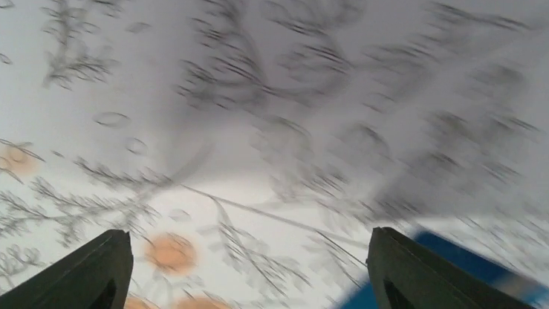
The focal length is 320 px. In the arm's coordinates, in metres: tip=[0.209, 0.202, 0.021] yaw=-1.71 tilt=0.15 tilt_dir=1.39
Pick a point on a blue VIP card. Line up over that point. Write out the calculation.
Blue VIP card: at (515, 284)
Spot straight below the gripper: (259, 213)
Offset right in the image ≈ 0.086 m
Offset up in the image ≈ -0.021 m
Image right, in the arm's axes = (cos(yaw), sin(yaw)) = (cos(-1.71), sin(-1.71)) = (-0.139, -0.990)
Image up, in the arm's axes = (-sin(yaw), cos(yaw)) = (0.990, -0.139)
Move = offset right · image right + offset up · image up = 0.086 · (-0.139, -0.990) + (-0.021) · (0.990, -0.139) = (-0.033, -0.082) m
Goal = tip + move = (0.209, 0.202) + (-0.033, -0.082) = (0.176, 0.120) m
Length of the move = √((-0.033)² + (-0.082)²) = 0.088 m
Lined up to begin with (within 0.02 m)? 0.088 ≥ 0.02, so no
